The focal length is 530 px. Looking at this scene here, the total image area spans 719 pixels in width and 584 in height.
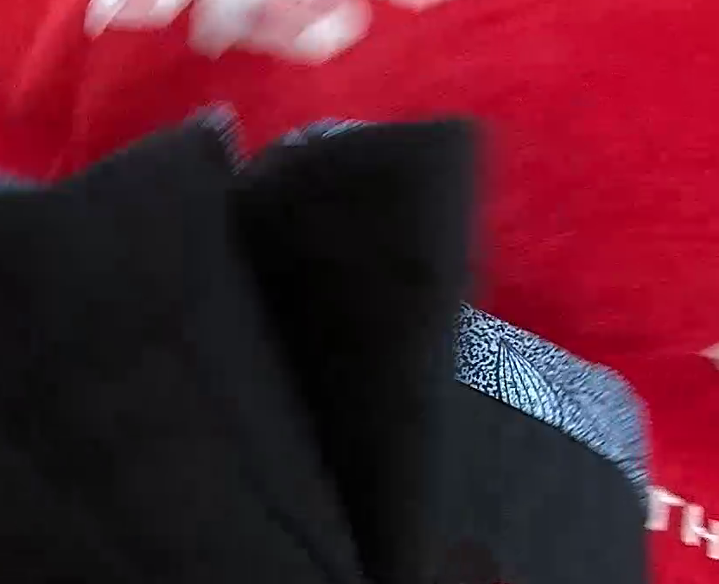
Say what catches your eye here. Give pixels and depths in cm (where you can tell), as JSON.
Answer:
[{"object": "pants", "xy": [219, 364]}, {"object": "red cloth", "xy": [691, 120], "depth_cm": 20.7}]

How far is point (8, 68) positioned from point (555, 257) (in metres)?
0.410

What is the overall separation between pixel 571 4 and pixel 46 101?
1.134 feet

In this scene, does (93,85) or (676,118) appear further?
(93,85)

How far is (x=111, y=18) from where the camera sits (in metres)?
0.270

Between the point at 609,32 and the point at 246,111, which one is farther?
the point at 246,111

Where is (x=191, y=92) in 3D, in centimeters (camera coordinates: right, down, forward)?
(-9.8, -11.9, 28.5)

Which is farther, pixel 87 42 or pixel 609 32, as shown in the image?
pixel 87 42

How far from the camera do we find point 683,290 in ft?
0.820

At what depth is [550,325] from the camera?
0.976 ft

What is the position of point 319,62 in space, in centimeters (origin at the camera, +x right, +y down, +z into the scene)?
(-2.1, -11.7, 25.2)

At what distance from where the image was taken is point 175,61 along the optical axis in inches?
10.84

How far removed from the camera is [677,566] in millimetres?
245

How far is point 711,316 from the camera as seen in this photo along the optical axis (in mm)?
251

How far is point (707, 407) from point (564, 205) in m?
0.171

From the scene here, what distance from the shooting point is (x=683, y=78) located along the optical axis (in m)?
0.199

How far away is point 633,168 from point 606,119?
28 mm

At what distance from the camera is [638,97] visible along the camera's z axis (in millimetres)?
212
